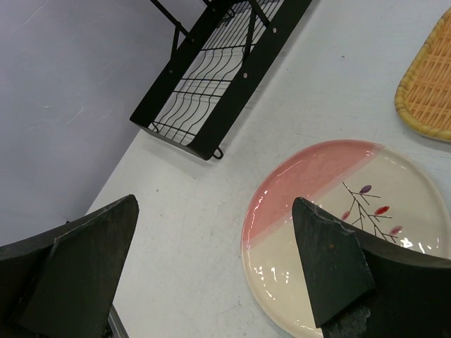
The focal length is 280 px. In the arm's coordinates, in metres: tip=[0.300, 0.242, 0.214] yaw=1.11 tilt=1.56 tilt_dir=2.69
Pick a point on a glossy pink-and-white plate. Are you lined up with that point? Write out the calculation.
Glossy pink-and-white plate: pixel (361, 181)
Going straight down, the gripper lands at: (341, 287)
Offset right in the image ≈ 0.053 m
Offset up in the image ≈ 0.090 m
Image right, in the arm's axes = (cos(yaw), sin(yaw)) = (cos(1.11), sin(1.11)) = (0.445, 0.896)
Image up, in the arm's axes = (-sin(yaw), cos(yaw)) = (-0.896, 0.445)
Move = offset right · image right + offset up · image up = 0.053 · (0.445, 0.896) + 0.090 · (-0.896, 0.445) = (-0.057, 0.088) m
Goal = tip + move = (0.300, 0.242) + (-0.057, 0.088) = (0.243, 0.330) m
Length of the move = √((-0.057)² + 0.088²) = 0.105 m
Lined up (within 0.02 m)? 0.105 ≥ 0.02, so no
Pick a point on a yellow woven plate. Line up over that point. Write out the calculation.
Yellow woven plate: pixel (423, 91)
Going straight down, the gripper lands at: (341, 287)
Offset right in the image ≈ 0.142 m
Offset up in the image ≈ 0.170 m
Image right, in the arm's axes = (cos(yaw), sin(yaw)) = (cos(1.11), sin(1.11)) = (0.445, 0.896)
Image up, in the arm's axes = (-sin(yaw), cos(yaw)) = (-0.896, 0.445)
Move = offset right · image right + offset up · image up = 0.142 · (0.445, 0.896) + 0.170 · (-0.896, 0.445) = (-0.089, 0.203) m
Goal = tip + move = (0.300, 0.242) + (-0.089, 0.203) = (0.211, 0.445) m
Length of the move = √((-0.089)² + 0.203²) = 0.222 m
Lined up before the move (within 0.02 m)? 0.222 ≥ 0.02, so no
